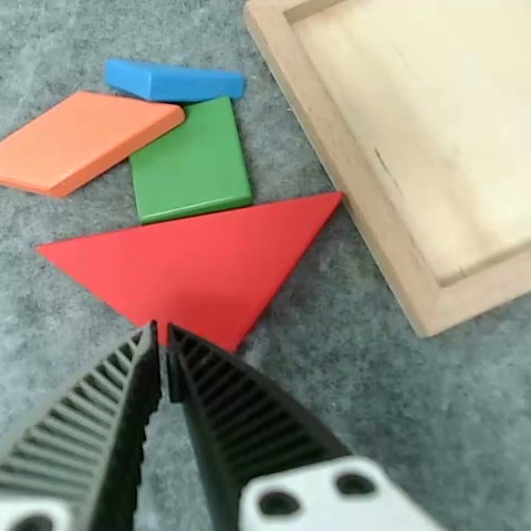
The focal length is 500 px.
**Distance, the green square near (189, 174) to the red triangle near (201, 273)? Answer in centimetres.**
It comes to 3.4 cm.

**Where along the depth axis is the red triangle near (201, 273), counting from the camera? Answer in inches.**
Roughly 5.9 in.

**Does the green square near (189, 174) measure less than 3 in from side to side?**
Yes

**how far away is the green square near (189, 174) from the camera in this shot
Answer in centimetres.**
Roughly 16.0 cm from the viewpoint.

